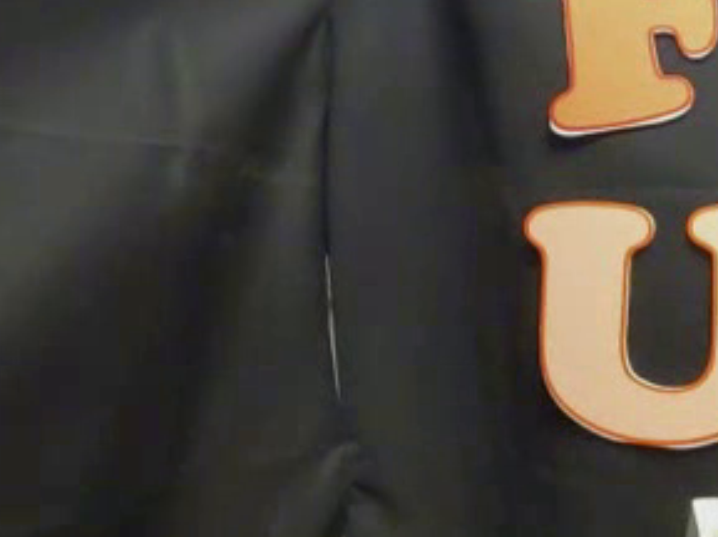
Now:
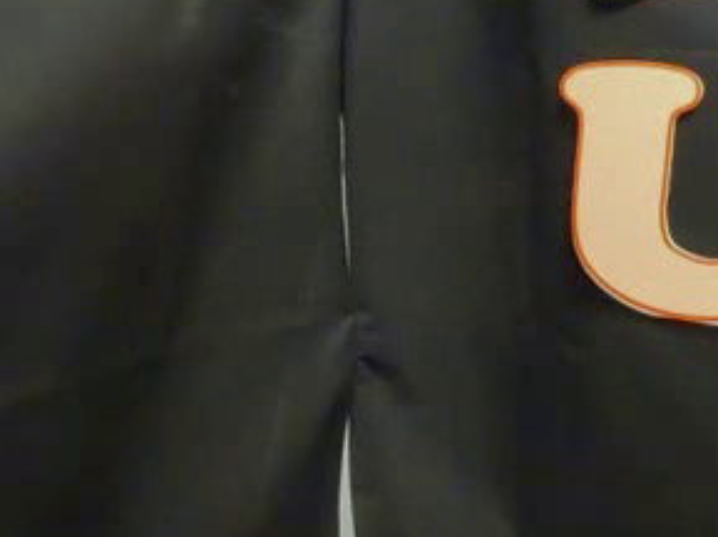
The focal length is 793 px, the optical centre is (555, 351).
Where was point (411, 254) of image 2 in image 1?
[396, 383]
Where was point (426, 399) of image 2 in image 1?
[416, 515]
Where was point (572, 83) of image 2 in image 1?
[535, 224]
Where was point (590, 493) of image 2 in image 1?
out of view
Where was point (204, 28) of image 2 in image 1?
[194, 183]
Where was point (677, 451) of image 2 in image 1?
out of view
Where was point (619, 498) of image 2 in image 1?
out of view
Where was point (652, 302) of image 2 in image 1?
[617, 428]
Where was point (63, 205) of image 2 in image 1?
[74, 355]
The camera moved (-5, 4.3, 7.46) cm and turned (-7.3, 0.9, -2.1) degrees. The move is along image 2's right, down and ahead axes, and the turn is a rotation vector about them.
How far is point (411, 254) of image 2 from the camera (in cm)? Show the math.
Same point in image 1: (396, 383)
Lens distortion: too large to triangulate
Depth ≈ 95.2 cm
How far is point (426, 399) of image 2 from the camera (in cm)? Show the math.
Same point in image 1: (416, 515)
Lens distortion: too large to triangulate
Depth ≈ 99.6 cm
